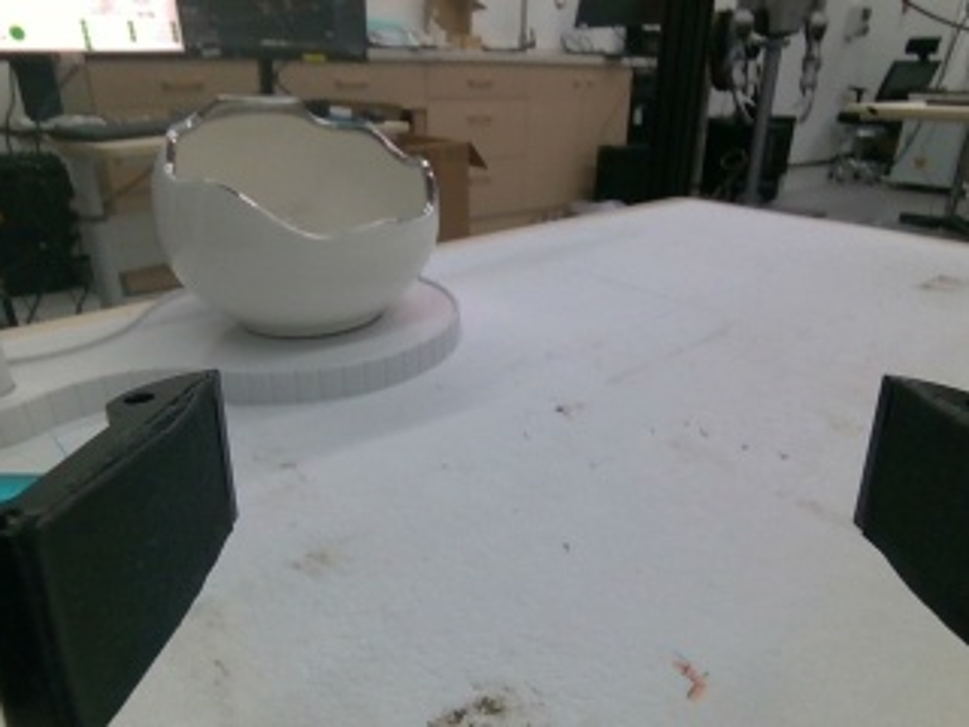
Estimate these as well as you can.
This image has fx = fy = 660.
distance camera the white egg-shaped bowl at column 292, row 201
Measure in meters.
0.359 m
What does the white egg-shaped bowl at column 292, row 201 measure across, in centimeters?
12.3 cm
